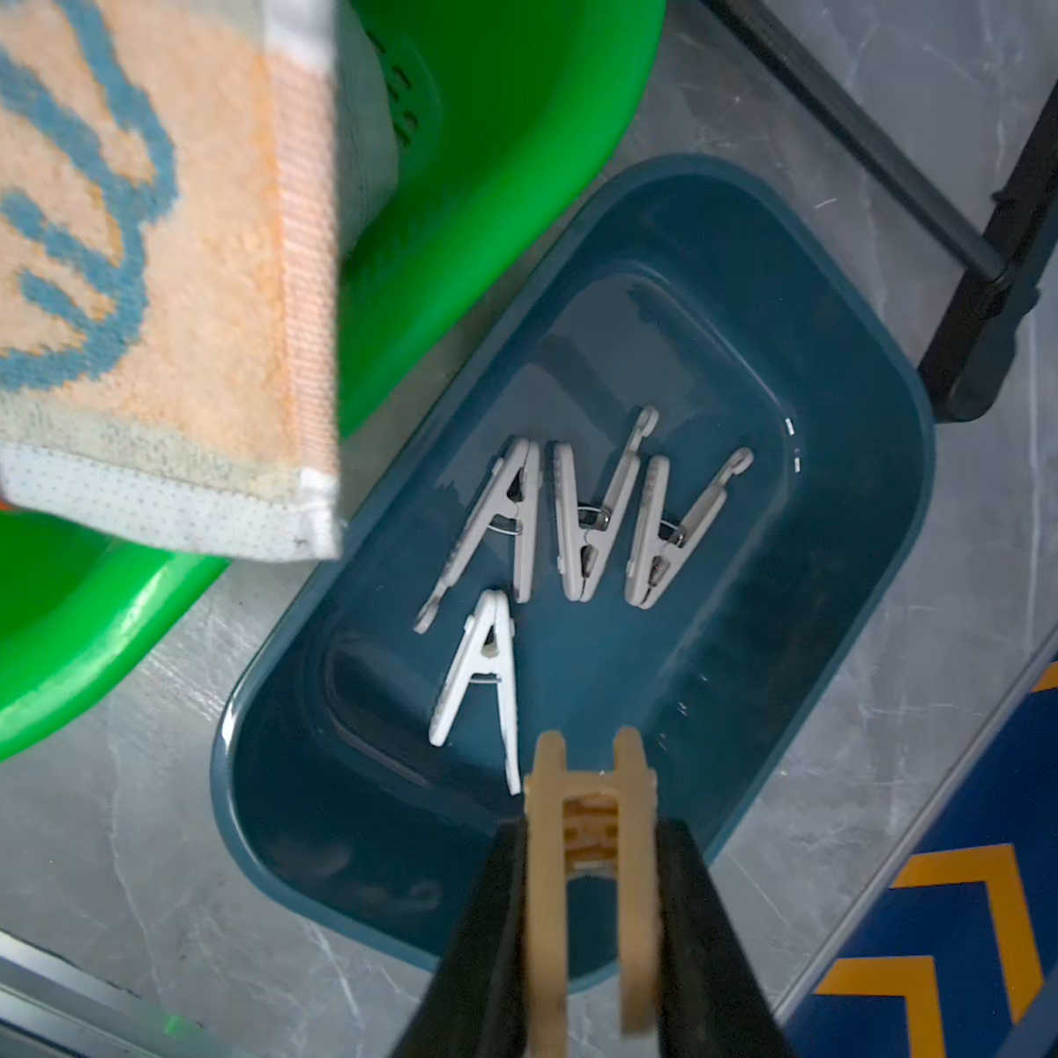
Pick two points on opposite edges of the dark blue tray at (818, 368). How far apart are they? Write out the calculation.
Real span ≈ 24.7 cm
Opposite edges: (354, 939), (834, 263)
Span in pixels = √((834 − 354)² + (939 − 263)²) = 829 px
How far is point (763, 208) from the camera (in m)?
0.19
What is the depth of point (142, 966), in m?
0.22
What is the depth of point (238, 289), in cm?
9.9
